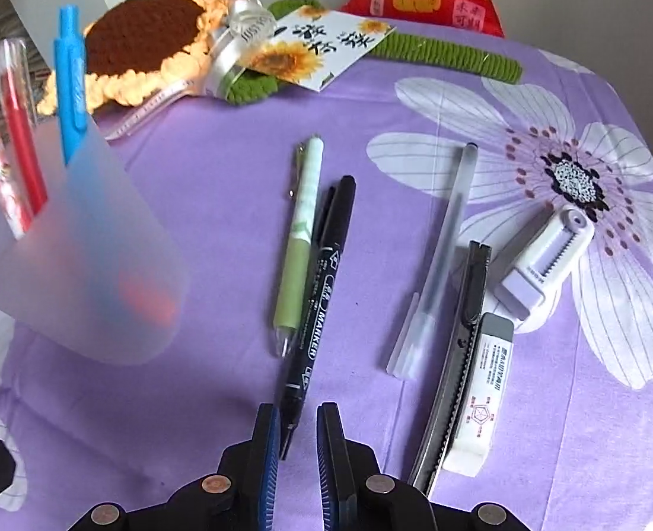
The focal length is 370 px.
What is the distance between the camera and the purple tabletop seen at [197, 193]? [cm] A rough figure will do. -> Its depth is about 20 centimeters.
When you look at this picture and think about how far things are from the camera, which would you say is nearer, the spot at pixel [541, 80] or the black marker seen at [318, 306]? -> The black marker seen at [318, 306], it seems.
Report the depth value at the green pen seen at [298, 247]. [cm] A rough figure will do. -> It's about 17 centimeters away.
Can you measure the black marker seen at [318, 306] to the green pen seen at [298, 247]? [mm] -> About 31 millimeters.
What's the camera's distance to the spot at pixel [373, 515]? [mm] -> 68 millimeters or so.
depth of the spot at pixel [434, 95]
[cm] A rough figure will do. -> 24 centimeters, roughly.
